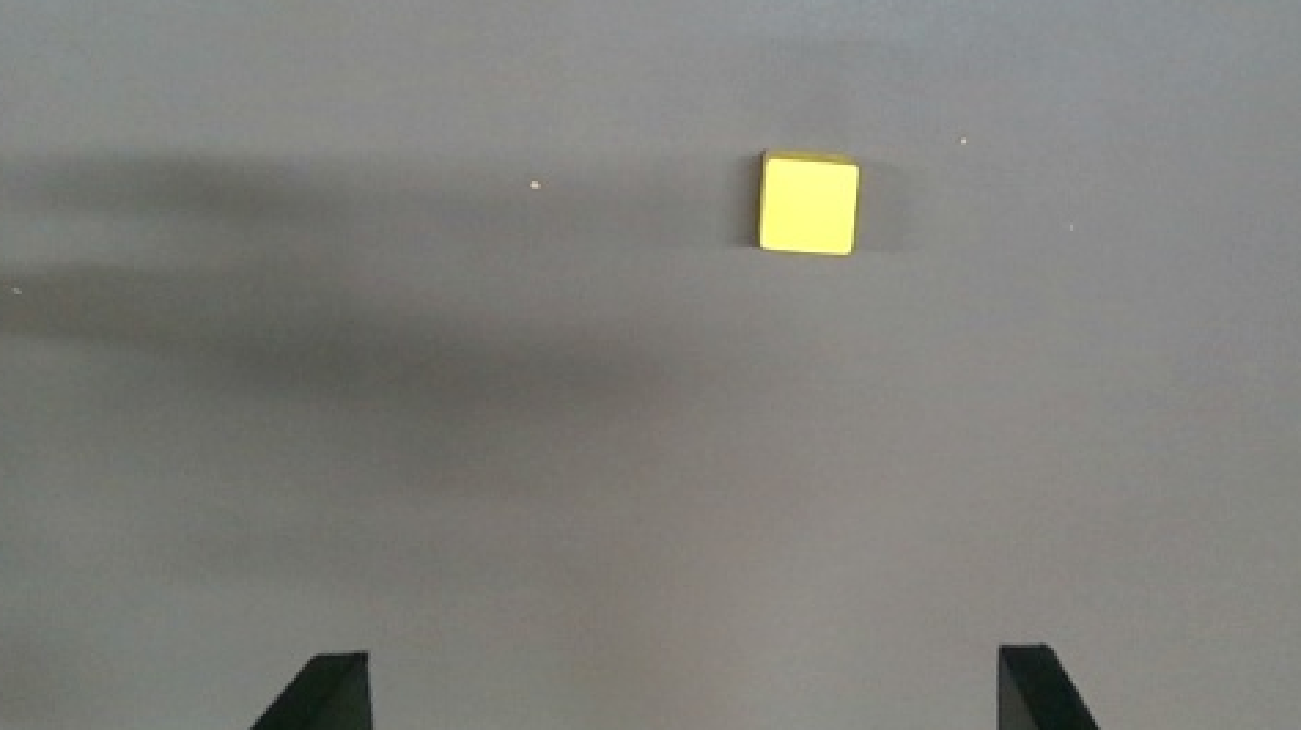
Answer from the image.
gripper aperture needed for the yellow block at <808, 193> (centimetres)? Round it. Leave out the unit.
5
